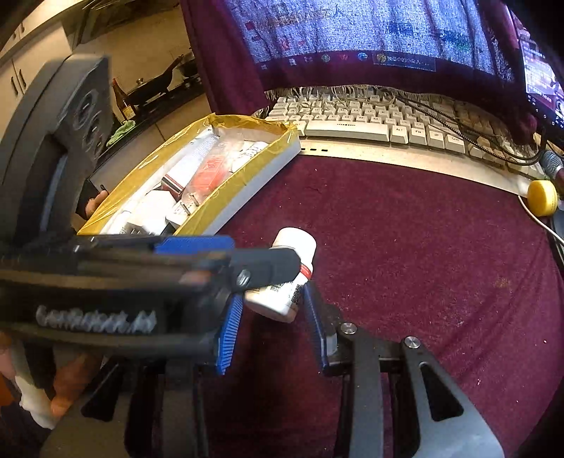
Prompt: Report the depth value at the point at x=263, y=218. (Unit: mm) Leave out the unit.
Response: 202

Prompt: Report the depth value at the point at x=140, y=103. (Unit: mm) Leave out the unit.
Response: 878

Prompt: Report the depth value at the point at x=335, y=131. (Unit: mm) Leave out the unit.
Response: 236

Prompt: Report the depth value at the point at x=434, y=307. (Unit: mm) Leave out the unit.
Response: 104

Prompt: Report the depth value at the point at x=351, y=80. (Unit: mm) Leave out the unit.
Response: 241

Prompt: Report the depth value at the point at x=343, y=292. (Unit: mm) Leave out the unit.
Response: 135

